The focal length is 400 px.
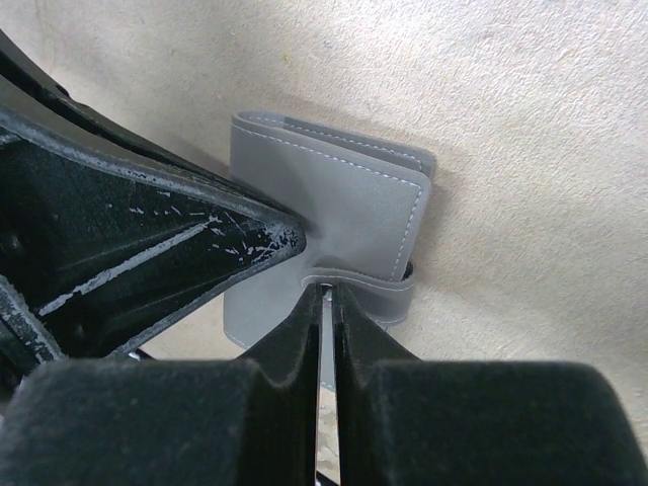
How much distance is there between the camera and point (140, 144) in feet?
0.397

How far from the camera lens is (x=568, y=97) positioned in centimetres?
11.4

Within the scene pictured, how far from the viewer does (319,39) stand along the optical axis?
135mm

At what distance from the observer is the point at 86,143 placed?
3.65 inches

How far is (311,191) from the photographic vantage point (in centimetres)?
13.9

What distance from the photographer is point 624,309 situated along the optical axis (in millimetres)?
131

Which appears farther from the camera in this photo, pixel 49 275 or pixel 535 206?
pixel 535 206

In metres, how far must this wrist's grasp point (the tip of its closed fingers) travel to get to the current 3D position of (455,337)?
0.057

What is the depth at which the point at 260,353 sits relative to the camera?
0.082 meters

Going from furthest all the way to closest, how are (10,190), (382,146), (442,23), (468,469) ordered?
(382,146), (442,23), (10,190), (468,469)

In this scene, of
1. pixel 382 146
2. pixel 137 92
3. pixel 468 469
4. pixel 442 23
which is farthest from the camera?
pixel 137 92

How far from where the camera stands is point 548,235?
0.131 m

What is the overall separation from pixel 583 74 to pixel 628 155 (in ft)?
0.088

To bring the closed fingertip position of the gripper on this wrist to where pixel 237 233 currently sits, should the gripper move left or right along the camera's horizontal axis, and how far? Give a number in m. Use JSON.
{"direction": "left", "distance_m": 0.028}

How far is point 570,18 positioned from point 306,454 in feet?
0.412

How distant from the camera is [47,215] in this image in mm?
99

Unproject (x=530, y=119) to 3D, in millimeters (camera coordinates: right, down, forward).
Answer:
(61, -39, 120)

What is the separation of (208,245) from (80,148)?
0.044 metres

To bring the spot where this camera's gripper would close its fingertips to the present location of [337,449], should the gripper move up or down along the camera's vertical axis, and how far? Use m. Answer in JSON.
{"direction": "down", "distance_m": 0.098}

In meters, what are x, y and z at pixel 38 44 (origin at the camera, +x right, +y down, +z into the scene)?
(-0.139, -0.097, 0.187)

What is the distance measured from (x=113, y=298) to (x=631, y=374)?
174 mm

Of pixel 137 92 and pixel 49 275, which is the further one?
pixel 137 92

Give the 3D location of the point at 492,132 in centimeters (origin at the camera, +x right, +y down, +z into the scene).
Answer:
(5.1, -3.7, 12.5)

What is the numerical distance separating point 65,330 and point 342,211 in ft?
0.292

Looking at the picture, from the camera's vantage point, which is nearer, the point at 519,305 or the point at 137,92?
the point at 519,305

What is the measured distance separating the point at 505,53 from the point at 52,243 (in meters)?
0.136

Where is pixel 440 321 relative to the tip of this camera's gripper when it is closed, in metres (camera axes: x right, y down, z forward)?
(0.046, 0.014, 0.012)
